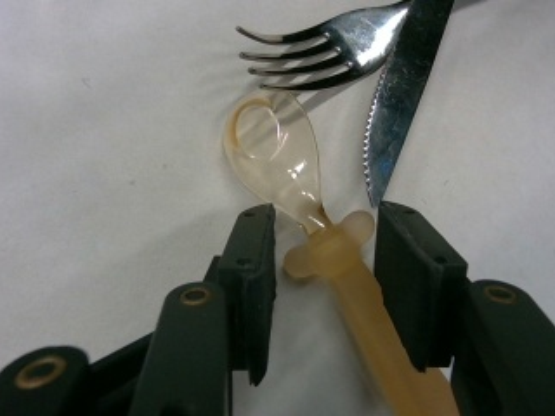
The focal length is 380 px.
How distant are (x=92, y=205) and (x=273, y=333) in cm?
6.3

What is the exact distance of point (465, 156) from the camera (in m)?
0.125

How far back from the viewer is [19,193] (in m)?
0.108

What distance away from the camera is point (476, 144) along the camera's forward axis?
12.6 centimetres

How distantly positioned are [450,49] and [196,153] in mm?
99

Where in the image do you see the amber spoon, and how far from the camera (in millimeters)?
(276, 156), 109 millimeters

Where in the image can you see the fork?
[335,47]

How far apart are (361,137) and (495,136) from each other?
4.9cm

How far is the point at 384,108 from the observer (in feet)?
0.384

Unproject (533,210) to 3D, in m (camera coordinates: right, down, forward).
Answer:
(0.087, 0.001, 0.123)

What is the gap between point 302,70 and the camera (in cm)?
12.6

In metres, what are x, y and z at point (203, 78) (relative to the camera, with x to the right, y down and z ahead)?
(-0.023, -0.041, 0.122)

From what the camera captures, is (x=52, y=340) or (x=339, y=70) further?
(x=339, y=70)

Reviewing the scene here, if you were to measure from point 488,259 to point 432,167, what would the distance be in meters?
0.034

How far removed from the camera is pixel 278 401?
10.1cm

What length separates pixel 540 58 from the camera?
0.455 feet

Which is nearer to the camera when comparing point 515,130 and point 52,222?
point 52,222

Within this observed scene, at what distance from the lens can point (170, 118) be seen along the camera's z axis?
118mm
